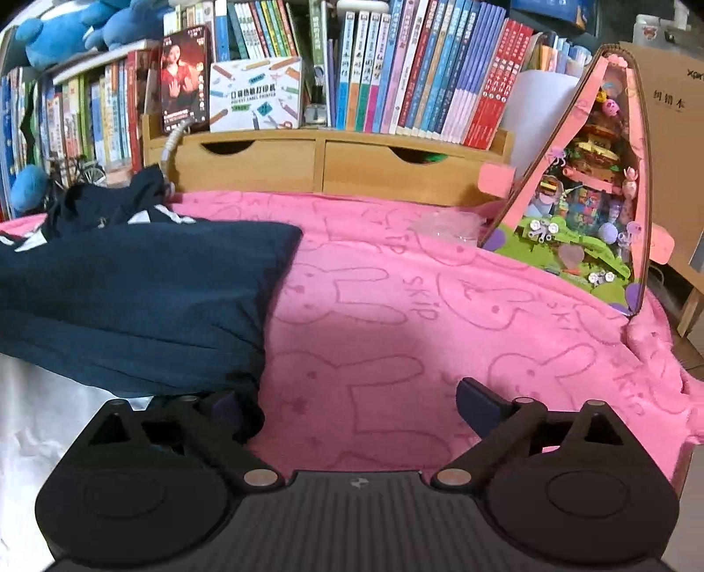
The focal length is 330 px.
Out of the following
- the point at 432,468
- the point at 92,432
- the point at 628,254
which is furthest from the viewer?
the point at 628,254

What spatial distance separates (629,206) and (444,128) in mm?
269

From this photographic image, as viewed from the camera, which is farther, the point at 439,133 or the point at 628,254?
the point at 439,133

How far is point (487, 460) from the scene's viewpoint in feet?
0.205

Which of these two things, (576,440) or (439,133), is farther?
(439,133)

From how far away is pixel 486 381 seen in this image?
180mm

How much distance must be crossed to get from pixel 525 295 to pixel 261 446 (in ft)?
0.727

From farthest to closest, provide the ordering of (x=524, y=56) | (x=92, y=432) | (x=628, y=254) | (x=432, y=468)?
(x=524, y=56) > (x=628, y=254) > (x=432, y=468) > (x=92, y=432)

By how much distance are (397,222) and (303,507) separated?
0.317 m

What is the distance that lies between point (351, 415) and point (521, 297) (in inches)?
6.72

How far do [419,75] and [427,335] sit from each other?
0.348 m

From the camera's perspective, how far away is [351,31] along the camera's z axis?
304 millimetres

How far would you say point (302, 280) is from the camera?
0.814 feet

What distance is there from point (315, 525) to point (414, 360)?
0.152m

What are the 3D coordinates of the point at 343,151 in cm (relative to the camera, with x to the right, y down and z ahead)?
(-1.9, -18.4, 36.9)

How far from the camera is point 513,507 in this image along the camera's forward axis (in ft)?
0.149

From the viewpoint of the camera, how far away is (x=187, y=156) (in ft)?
1.145

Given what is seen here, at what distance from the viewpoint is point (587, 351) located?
201mm

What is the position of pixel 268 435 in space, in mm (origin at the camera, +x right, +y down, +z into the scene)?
(-42, 61, 142)

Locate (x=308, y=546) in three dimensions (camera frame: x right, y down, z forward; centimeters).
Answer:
(-0.8, 3.7, 4.0)

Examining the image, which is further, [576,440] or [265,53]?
[265,53]

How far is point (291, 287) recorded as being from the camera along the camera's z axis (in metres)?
0.240

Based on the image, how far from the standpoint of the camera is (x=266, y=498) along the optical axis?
0.051 meters
